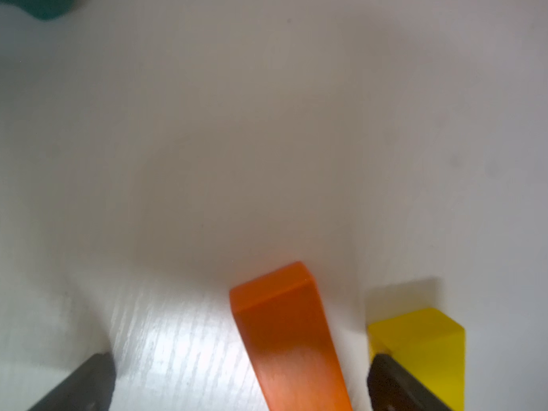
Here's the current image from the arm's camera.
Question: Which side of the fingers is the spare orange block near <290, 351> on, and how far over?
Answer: Maybe 0.016 meters right.

